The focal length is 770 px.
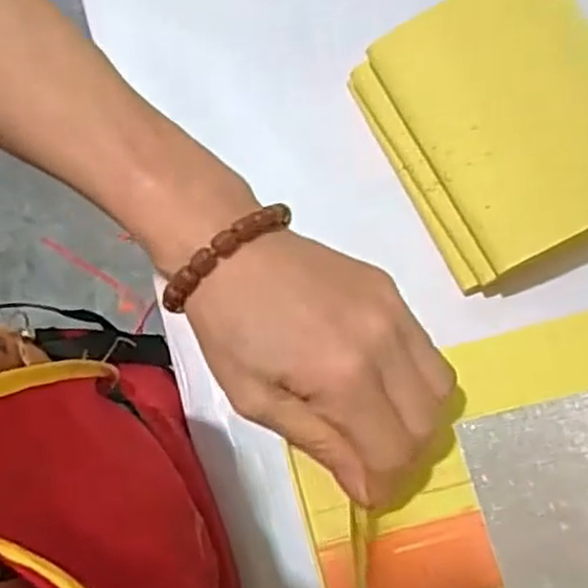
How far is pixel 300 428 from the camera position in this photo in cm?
27.6

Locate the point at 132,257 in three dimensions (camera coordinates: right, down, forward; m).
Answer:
(-0.297, -0.067, 1.392)

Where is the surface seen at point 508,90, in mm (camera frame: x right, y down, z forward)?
(117, -112, 423)

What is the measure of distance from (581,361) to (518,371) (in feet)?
0.088

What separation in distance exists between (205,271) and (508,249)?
207mm

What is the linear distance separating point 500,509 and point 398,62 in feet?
0.833

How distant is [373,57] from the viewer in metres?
0.446

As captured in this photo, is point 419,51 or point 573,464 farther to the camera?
point 419,51

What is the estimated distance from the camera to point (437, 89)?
1.422ft

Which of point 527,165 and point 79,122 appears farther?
point 527,165

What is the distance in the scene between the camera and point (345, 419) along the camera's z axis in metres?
0.259

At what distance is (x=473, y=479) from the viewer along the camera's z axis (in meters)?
0.318

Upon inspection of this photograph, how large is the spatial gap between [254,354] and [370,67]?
0.264 m

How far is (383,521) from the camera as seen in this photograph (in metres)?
0.308

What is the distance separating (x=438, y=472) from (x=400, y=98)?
219 millimetres

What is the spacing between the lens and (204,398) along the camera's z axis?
1.421ft

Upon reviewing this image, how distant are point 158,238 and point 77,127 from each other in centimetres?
5.3

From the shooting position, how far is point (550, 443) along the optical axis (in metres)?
0.323

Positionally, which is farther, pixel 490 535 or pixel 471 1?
pixel 471 1

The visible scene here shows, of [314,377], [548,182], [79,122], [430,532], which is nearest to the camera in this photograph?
[314,377]

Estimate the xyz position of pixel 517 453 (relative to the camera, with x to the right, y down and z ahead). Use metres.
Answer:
(0.092, 0.065, 0.322)

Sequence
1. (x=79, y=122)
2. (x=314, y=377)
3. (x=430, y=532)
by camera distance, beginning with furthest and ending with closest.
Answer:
1. (x=430, y=532)
2. (x=79, y=122)
3. (x=314, y=377)

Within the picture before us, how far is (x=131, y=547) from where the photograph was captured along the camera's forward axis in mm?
249
